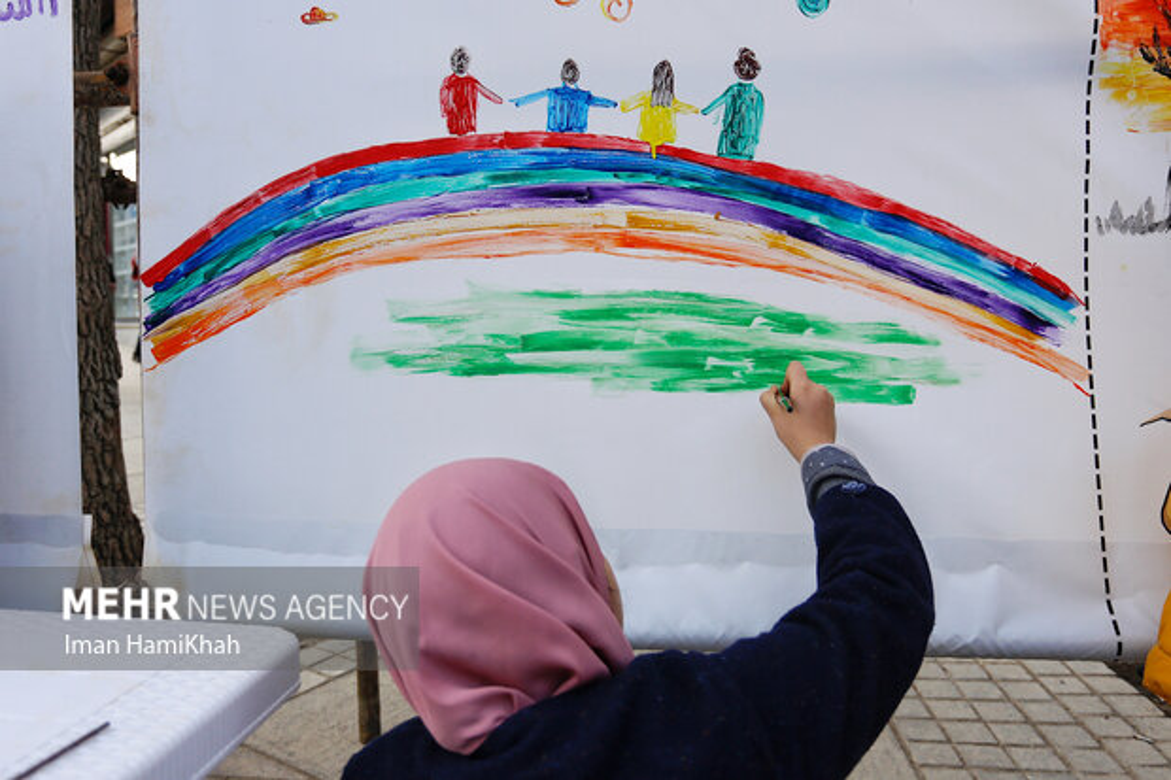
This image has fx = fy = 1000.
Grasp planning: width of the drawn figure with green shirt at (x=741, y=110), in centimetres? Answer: 6.9 centimetres
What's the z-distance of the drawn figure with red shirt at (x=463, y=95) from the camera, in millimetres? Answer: 1231 millimetres
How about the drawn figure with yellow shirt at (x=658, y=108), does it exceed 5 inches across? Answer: no
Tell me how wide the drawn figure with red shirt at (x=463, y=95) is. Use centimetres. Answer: 7.7 centimetres
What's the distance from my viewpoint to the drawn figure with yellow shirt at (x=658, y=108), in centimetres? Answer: 119.8 centimetres
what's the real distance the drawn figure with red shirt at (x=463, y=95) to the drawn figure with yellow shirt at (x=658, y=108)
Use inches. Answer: 9.5 inches
